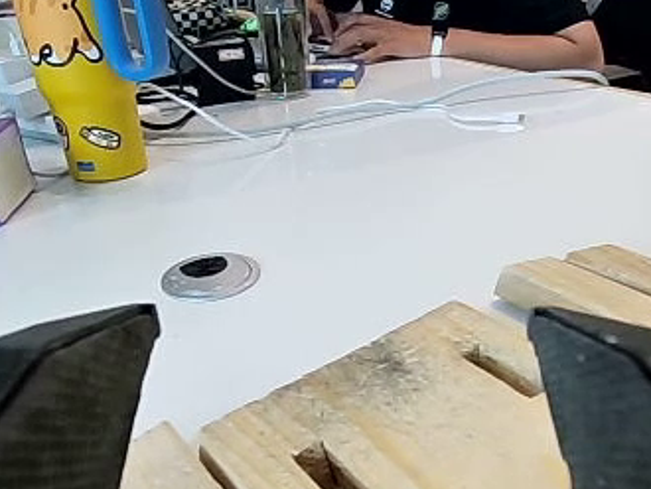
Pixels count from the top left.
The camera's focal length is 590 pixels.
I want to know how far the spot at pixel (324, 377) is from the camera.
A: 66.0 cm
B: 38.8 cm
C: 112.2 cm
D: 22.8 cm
D: 22.8 cm
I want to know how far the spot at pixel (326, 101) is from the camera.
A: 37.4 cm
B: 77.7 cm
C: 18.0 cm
B: 77.7 cm
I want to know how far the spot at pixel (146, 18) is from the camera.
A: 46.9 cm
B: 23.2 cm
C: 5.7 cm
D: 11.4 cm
A: 46.9 cm
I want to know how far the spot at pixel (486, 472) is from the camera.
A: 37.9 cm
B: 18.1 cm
B: 18.1 cm
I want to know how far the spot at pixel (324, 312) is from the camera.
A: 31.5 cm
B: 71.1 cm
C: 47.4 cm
A: 31.5 cm
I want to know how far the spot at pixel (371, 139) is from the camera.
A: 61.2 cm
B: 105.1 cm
A: 61.2 cm
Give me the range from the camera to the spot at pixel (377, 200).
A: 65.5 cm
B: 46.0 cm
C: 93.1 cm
B: 46.0 cm
